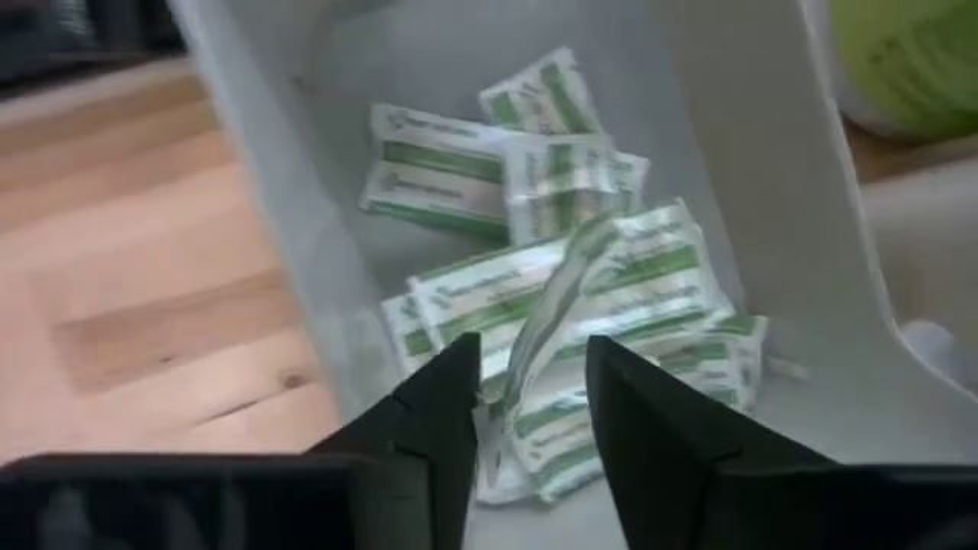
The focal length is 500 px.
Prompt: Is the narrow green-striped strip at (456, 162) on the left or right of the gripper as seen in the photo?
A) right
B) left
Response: B

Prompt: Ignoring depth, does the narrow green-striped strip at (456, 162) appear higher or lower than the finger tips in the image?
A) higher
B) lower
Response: A

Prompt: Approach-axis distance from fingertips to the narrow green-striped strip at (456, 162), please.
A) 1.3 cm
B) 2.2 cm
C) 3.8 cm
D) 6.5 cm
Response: D

